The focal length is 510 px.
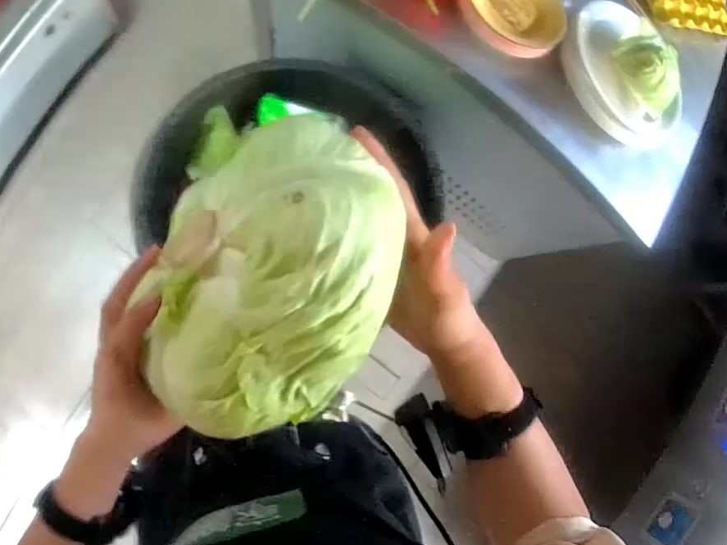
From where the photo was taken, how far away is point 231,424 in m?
0.24

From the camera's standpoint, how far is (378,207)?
0.25m

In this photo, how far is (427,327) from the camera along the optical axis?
0.32 metres

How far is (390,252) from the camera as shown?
0.837 feet

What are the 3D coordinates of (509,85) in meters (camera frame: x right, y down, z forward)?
(0.224, -0.278, 0.691)

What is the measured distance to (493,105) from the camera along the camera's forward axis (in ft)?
2.34

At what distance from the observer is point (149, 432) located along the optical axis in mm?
315

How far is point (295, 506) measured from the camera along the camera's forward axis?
369 mm

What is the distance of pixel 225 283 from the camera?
24.6 centimetres

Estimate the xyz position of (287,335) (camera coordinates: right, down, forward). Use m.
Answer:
(-0.035, 0.029, 0.228)

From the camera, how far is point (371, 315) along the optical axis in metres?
0.24

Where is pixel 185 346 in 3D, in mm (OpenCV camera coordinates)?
(-92, 38, 249)
